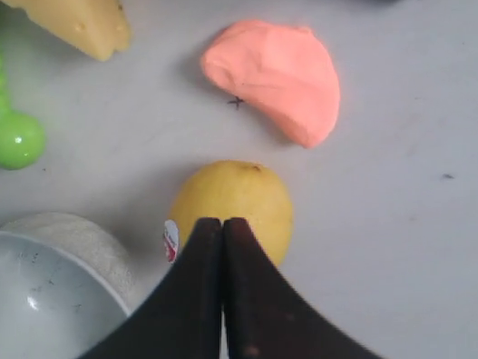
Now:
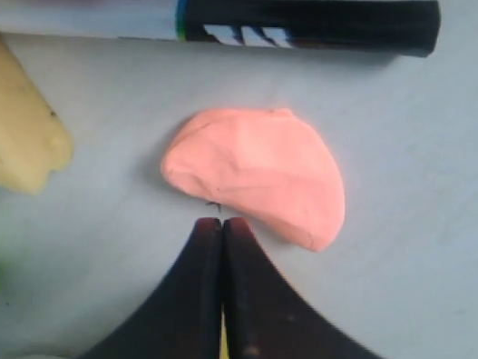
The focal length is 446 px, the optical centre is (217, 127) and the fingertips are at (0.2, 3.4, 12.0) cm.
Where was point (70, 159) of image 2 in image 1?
[129, 45]
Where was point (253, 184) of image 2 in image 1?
[270, 83]
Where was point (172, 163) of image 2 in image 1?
[211, 58]
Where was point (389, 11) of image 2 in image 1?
out of view
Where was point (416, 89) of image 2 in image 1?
[410, 27]
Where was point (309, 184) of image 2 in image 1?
[314, 91]
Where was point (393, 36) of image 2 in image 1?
out of view
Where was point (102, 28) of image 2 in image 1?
out of view
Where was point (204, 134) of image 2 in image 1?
[239, 39]
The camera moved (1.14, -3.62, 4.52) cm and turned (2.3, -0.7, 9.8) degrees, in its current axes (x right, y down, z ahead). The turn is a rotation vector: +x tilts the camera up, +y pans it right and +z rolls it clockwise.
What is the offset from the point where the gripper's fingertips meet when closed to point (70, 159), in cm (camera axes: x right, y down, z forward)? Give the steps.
In image 1: (129, 45)
Lens distortion: small
With the camera's turn undone = (129, 45) rotated by (-2.3, 0.7, -9.8) degrees = (124, 79)
Shift in y = 79 − 159 = -80 px
Pixels from centre = 79 − 127 = -48 px
Depth = (focal length × move down − pixels from centre × move ahead) ÷ shift = (446 × (-3.62) − (-48) × 4.52) ÷ (-80) = (-1614.52 − (-216.96)) ÷ (-80) = -1397.56 ÷ (-80) = 17.5 cm
Right of the camera = (x − centre x) × depth ÷ focal length = (70 − 217) × 17.5 ÷ 446 = -5.8 cm
Down from the camera = (y − centre y) × depth ÷ focal length = (159 − 127) × 17.5 ÷ 446 = 1.3 cm
Offset = (right, down, depth) − fingertips = (-5.8, 1.3, 17.5) − (0.2, 3.4, 12.0) = (-6.0, -2.1, 5.5) cm
Is that point where the fingertips would close? no
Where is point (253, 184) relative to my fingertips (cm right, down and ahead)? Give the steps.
In image 1: (270, 83)
Lens distortion: small
With the camera's turn undone = (270, 83) rotated by (-2.3, 0.7, -9.8) degrees = (269, 92)
Shift in y = 92 − 184 = -92 px
Pixels from centre = 92 − 127 = -35 px
Depth = (focal length × move down − pixels from centre × move ahead) ÷ shift = (446 × (-3.62) − (-35) × 4.52) ÷ (-92) = (-1614.52 − (-158.2)) ÷ (-92) = -1456.32 ÷ (-92) = 15.8 cm
Right of the camera = (x − centre x) × depth ÷ focal length = (253 − 217) × 15.8 ÷ 446 = 1.3 cm
Down from the camera = (y − centre y) × depth ÷ focal length = (184 − 127) × 15.8 ÷ 446 = 2.0 cm
Offset = (right, down, depth) − fingertips = (1.3, 2.0, 15.8) − (0.2, 3.4, 12.0) = (1.1, -1.4, 3.8) cm
Is that point where the fingertips would close? no
